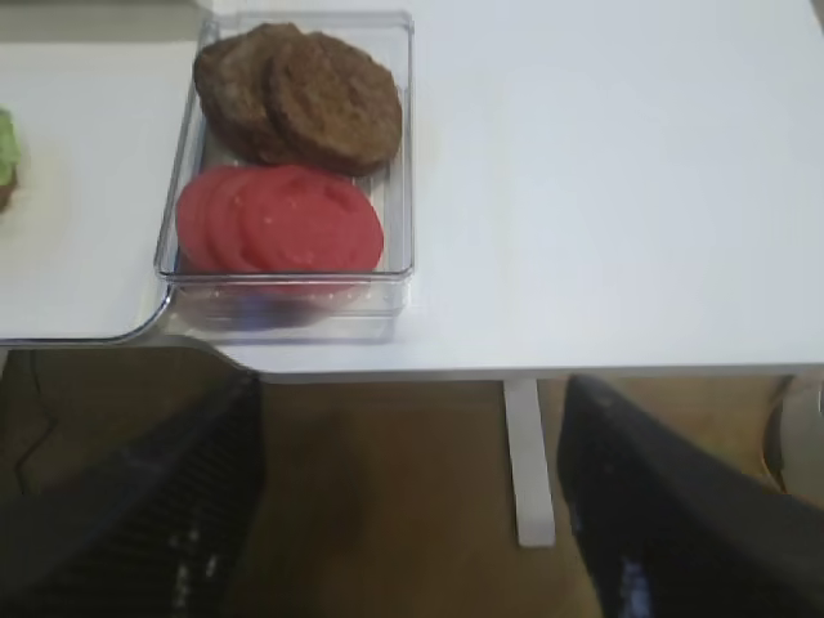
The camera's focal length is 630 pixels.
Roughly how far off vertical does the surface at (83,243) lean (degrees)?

89°

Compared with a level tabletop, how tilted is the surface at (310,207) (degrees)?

28°

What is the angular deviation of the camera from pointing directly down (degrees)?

26°

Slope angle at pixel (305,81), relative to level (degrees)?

36°

